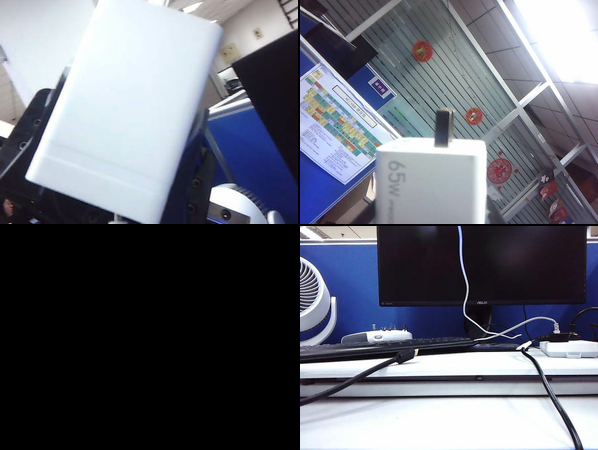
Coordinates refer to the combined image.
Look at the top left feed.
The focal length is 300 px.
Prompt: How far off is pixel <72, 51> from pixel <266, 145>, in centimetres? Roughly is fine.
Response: ~155 cm

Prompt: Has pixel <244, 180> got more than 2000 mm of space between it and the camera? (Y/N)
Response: N

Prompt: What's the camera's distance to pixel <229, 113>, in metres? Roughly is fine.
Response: ~0.79 m

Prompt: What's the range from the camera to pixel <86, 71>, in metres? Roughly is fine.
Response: ~0.09 m

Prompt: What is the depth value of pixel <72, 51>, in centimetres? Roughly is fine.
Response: ~196 cm

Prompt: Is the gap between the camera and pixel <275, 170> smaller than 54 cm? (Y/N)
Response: N

